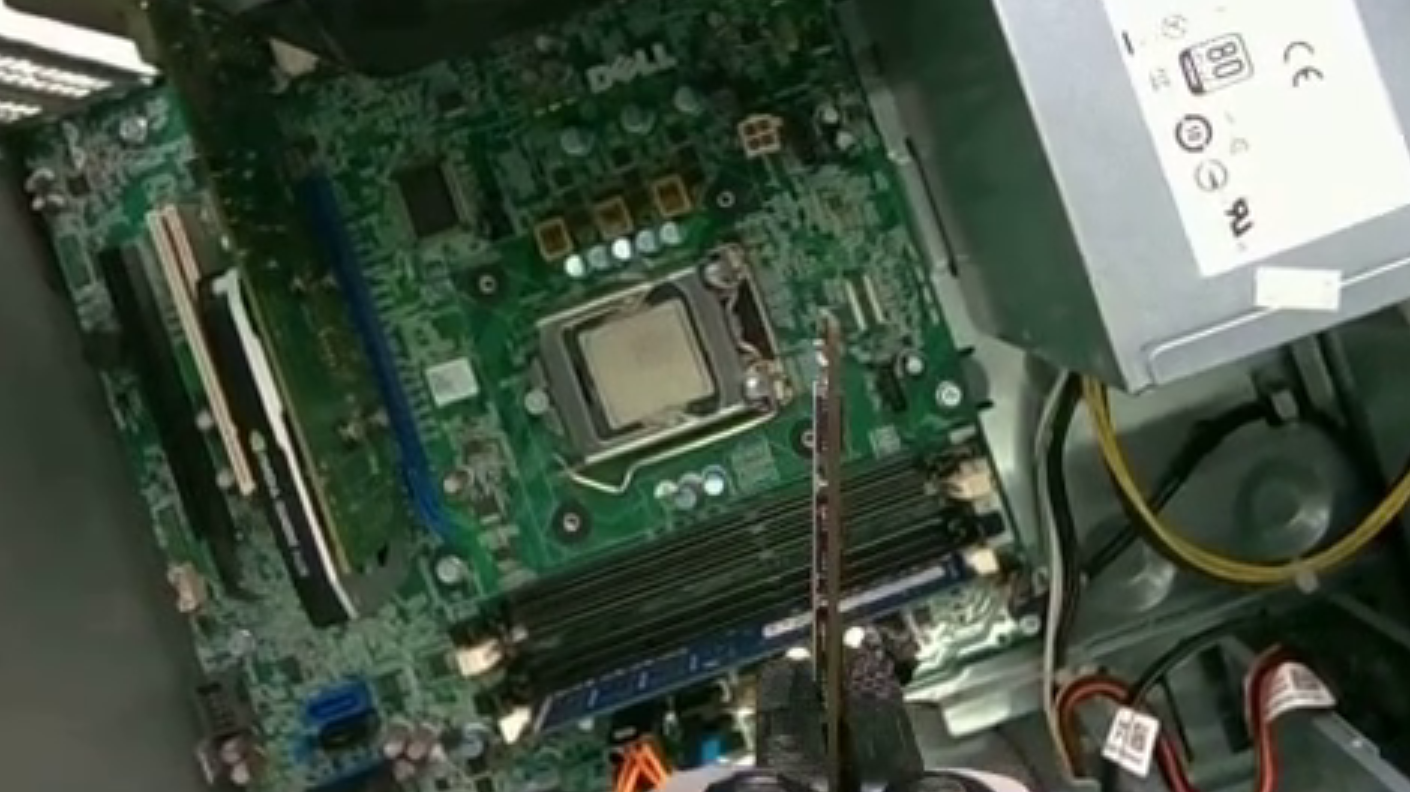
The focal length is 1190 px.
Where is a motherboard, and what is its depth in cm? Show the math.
Location: (451, 334)
Endpoints: (136, 471), (914, 235)
Apparent size = √((914 - 136)² + (471 - 235)²) = 813 px
Actual size ≈ 24.2 cm
Depth = focal length · actual size / apparent size = 1190 · 24.2 / 813 = 35.4 cm
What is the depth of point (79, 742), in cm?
29.6
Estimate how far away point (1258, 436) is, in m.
0.364
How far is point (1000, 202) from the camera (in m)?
0.265
